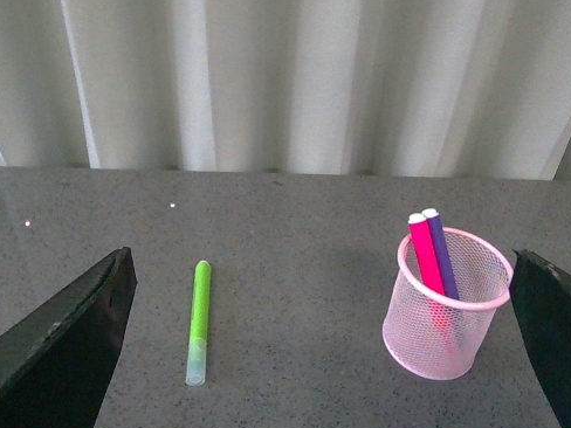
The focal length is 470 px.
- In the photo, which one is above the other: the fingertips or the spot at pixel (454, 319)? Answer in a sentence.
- The fingertips appear above the spot at pixel (454, 319) in the photo.
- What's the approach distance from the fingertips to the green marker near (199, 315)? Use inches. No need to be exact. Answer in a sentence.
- Moving straight along its axis, the tool tip reaches the level of the green marker near (199, 315) after 9 in.
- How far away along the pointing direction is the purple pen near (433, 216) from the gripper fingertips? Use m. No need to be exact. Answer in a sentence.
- Moving straight along its axis, the tool tip reaches the level of the purple pen near (433, 216) after 0.23 m.
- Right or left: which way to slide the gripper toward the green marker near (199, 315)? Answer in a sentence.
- In this image, the green marker near (199, 315) sits on the gripper's left.
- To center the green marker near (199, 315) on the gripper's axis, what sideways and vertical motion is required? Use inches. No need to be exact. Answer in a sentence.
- In the gripper frame, pointing the fingers straight at the green marker near (199, 315) calls for a shift of 3 in left and 10 in down.
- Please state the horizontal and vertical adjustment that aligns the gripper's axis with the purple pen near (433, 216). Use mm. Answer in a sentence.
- The alignment correction needed for the purple pen near (433, 216) in the gripper's own frame is 117 mm right and 149 mm down.
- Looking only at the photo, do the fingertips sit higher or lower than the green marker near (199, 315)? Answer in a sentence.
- In the photo, the fingertips appear higher than the green marker near (199, 315).
